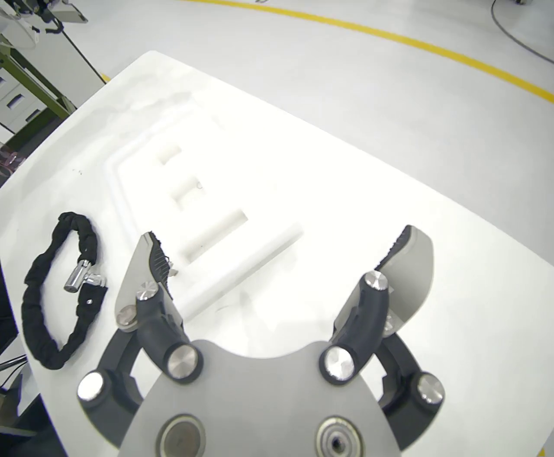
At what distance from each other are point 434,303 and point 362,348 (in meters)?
0.223

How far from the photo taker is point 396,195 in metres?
0.265

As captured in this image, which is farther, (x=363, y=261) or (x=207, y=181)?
(x=207, y=181)

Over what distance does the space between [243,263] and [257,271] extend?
35 mm

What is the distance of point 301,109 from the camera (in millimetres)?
1166

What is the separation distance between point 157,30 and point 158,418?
2937 mm

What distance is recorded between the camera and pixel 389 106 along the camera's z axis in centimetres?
105.1

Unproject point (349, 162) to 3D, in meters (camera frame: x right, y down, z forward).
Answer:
(0.120, -0.084, 0.296)

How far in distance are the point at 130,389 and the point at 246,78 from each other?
5.458 feet

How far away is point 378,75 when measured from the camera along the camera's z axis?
1150 millimetres

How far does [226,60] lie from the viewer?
59.05 inches

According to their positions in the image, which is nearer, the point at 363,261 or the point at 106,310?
the point at 363,261

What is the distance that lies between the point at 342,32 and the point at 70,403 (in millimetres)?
2110

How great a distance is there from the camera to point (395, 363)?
0.076 meters

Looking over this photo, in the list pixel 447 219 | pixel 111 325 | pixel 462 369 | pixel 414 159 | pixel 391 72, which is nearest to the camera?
pixel 462 369

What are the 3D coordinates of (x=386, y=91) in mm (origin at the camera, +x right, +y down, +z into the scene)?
(672, -723, 1094)

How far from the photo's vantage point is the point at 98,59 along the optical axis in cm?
201.7

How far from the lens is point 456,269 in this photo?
0.723 ft

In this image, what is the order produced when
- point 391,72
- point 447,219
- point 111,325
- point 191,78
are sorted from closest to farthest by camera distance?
point 447,219, point 111,325, point 191,78, point 391,72

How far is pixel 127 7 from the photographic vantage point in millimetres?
2479

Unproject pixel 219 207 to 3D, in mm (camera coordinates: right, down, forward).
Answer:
(-64, -19, 282)

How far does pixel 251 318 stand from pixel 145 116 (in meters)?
0.463

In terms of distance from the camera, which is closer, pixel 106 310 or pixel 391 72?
pixel 106 310
